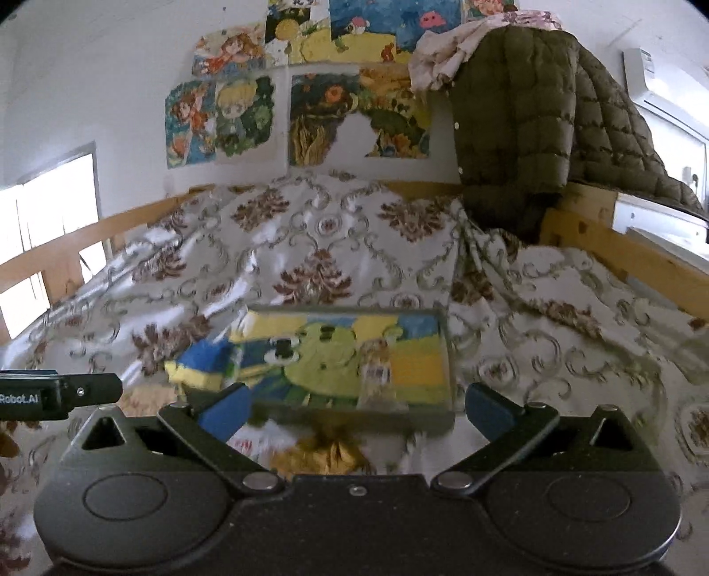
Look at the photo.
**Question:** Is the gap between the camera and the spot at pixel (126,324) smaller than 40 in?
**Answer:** Yes.

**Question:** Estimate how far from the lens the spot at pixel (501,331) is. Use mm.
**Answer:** Around 473 mm.

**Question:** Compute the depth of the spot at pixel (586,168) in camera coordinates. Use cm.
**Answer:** Around 59.4 cm.

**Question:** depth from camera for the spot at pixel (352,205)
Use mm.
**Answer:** Around 824 mm.

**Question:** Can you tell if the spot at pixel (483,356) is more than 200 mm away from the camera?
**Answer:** Yes.

